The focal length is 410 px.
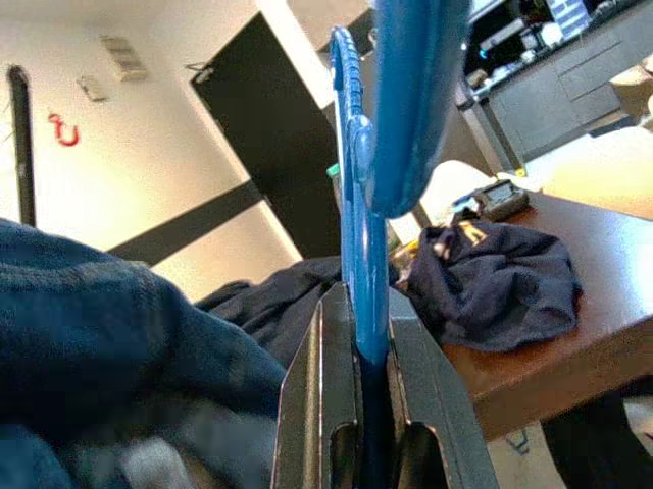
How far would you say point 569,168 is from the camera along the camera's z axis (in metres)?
0.851

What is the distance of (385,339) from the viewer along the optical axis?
0.076 m

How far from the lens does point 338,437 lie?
0.205ft

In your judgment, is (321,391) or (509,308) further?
(509,308)

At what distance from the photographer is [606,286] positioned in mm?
415

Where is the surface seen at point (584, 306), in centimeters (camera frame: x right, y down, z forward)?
(25.1, 6.5, 40.5)

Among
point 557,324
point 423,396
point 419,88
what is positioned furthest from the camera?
point 557,324

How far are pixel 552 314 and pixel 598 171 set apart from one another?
552 millimetres

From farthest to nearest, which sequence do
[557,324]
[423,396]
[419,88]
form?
[557,324]
[423,396]
[419,88]

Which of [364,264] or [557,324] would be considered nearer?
[364,264]

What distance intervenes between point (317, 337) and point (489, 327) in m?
0.403

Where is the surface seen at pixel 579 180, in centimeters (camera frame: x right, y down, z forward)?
(50.8, -11.7, 83.6)

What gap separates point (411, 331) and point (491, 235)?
505mm

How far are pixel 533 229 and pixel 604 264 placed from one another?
3.68 inches

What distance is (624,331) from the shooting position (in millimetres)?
351

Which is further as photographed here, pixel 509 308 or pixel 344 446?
pixel 509 308

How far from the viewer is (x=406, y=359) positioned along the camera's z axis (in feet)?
0.242

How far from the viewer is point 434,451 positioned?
6.2 centimetres

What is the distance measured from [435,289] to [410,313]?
442 mm

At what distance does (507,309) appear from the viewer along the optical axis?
1.424ft

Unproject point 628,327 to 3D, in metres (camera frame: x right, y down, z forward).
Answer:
(0.255, 0.075, 0.352)

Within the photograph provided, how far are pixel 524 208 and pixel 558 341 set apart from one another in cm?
46.8

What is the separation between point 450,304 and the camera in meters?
0.477
